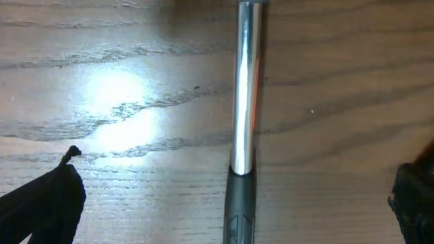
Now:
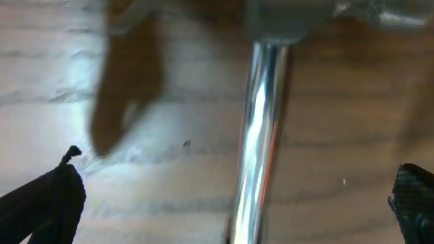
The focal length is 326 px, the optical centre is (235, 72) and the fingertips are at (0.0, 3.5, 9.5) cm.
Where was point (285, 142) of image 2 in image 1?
[267, 82]
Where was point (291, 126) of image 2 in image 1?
[270, 69]
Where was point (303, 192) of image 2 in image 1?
[284, 123]
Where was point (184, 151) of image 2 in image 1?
[195, 94]
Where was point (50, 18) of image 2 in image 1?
out of view
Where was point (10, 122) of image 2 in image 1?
[68, 80]
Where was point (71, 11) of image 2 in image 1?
out of view
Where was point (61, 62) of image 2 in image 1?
[110, 31]
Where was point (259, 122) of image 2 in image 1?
[246, 66]
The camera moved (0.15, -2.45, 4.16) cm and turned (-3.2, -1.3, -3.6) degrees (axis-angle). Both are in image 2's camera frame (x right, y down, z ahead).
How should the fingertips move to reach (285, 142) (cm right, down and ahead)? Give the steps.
Same point in image 1: (267, 82)
Lens distortion: small
Without the rotation = (267, 82) rotated by (3.2, 1.3, 3.6) degrees = (274, 66)
Shift in y = 66 - 142 = -76 px
Pixels from centre = 66 - 72 = -6 px
Depth = (focal length * move down - pixels from centre * move ahead) / shift = (326 * (-2.45) - (-6) * 4.16) / (-76) = (-798.7 - (-24.96)) / (-76) = -773.74 / (-76) = 10.2 cm
Right of the camera = (x - centre x) * depth / focal length = (285 - 235) * 10.2 / 326 = 1.6 cm
Down from the camera = (y - centre y) * depth / focal length = (142 - 72) * 10.2 / 326 = 2.2 cm
Offset = (right, down, depth) - fingertips = (1.6, 2.2, 10.2) - (0.0, 3.5, 9.5) = (1.6, -1.3, 0.7) cm
Is that point where the fingertips would close? maybe
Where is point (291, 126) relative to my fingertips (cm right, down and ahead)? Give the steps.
Same point in image 1: (270, 69)
Lens distortion: small
Without the rotation = (270, 69) rotated by (3.2, 1.3, 3.6) degrees = (278, 53)
Shift in y = 53 - 126 = -73 px
Pixels from centre = 53 - 72 = -19 px
Depth = (focal length * move down - pixels from centre * move ahead) / shift = (326 * (-2.45) - (-19) * 4.16) / (-73) = (-798.7 - (-79.04)) / (-73) = -719.66 / (-73) = 9.9 cm
Right of the camera = (x - centre x) * depth / focal length = (291 - 235) * 9.9 / 326 = 1.7 cm
Down from the camera = (y - centre y) * depth / focal length = (126 - 72) * 9.9 / 326 = 1.6 cm
Offset = (right, down, depth) - fingertips = (1.7, 1.6, 9.9) - (0.0, 3.5, 9.5) = (1.7, -1.9, 0.4) cm
Is that point where the fingertips would close? maybe
